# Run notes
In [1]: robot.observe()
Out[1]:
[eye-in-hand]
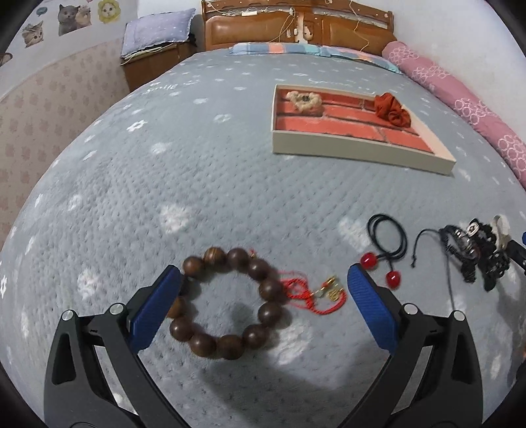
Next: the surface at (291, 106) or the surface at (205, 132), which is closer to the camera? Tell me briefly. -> Should be the surface at (205, 132).
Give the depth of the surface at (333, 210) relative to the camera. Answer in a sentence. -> That's 0.208 m.
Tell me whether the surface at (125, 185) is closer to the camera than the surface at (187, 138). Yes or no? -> Yes.
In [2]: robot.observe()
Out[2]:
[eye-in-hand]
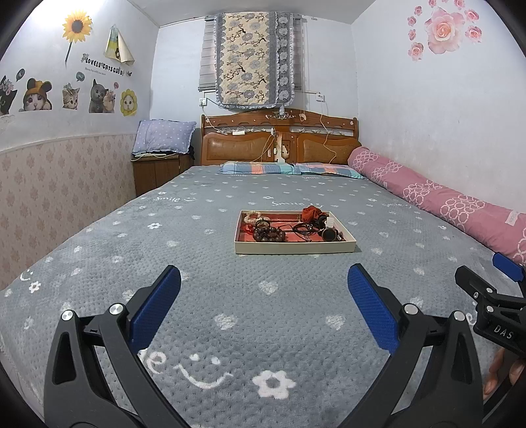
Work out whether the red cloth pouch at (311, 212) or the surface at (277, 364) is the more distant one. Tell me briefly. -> The red cloth pouch at (311, 212).
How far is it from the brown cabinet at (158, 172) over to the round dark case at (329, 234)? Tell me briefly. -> About 1.872 m apart.
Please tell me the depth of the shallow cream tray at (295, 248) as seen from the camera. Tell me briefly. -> Around 0.510 m.
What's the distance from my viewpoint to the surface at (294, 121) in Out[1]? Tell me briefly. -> 0.334 m from the camera.
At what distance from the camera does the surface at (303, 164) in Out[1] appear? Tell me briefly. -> Close to 0.258 m.
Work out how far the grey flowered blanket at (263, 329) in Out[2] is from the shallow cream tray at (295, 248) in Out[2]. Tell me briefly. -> 0.255 m
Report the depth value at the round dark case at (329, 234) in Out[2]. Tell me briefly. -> Somewhere near 0.560 m.
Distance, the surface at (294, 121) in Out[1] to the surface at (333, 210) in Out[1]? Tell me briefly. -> Estimated: 0.204 m.
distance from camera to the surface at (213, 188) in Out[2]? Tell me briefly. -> Somewhere near 1.186 m.
